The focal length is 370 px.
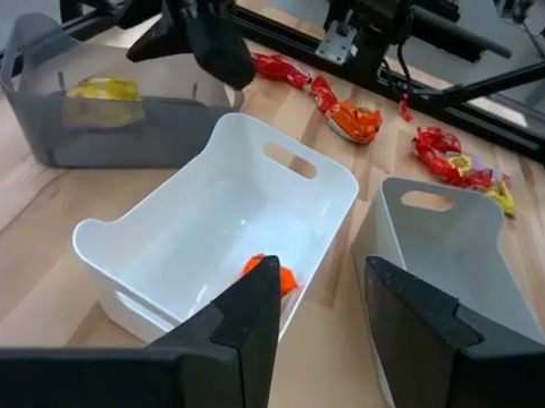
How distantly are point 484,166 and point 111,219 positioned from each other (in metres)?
0.50

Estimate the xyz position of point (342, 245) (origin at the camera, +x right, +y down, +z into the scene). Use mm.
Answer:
(72, 42, 374)

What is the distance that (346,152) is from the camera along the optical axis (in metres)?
0.48

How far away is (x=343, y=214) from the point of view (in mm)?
285

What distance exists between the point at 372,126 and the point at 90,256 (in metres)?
0.40

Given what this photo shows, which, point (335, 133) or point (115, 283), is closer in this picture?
point (115, 283)

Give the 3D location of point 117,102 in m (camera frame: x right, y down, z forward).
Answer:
(-0.126, -0.083, 0.305)

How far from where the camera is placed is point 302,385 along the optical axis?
0.27m

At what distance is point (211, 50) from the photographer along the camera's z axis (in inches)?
10.29

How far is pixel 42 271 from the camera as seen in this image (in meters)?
0.28

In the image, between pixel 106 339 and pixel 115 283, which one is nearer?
pixel 115 283

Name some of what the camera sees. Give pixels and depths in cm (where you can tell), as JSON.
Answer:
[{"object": "orange candy", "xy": [287, 280]}, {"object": "translucent grey bin", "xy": [49, 125], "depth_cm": 30.9}]

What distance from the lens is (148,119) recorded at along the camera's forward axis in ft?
1.07

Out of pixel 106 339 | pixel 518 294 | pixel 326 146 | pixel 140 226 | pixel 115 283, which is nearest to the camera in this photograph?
pixel 115 283

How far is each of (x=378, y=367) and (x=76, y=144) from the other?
1.041 feet

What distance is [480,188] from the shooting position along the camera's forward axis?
1.573 ft

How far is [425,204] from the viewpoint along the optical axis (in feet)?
1.38

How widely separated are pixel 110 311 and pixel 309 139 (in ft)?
1.05
